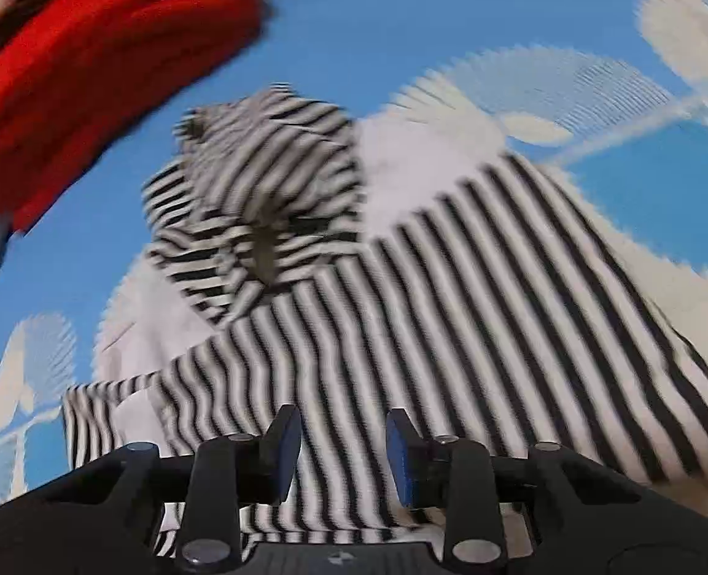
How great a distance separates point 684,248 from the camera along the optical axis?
0.23 metres

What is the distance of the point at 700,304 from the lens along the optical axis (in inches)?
8.17

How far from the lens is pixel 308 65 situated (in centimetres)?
49.3

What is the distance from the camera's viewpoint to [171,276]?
355 millimetres

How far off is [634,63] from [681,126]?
0.08 meters

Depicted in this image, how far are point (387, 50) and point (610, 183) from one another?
28.6cm

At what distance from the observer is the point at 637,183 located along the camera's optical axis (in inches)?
10.18

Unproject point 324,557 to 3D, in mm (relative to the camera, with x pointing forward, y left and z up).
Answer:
(55, 4, -37)

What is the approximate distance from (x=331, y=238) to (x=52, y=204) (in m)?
0.62

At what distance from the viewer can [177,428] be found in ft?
0.94

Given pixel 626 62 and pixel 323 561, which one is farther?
pixel 626 62

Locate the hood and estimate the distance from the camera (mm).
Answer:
(274, 182), 338 mm

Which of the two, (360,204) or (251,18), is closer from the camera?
(360,204)

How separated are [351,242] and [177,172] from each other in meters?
0.26

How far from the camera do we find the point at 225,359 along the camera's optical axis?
297 mm

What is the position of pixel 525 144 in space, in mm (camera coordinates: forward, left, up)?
(312, -127, 107)

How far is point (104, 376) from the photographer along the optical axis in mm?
396

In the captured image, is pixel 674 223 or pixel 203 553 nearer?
pixel 203 553
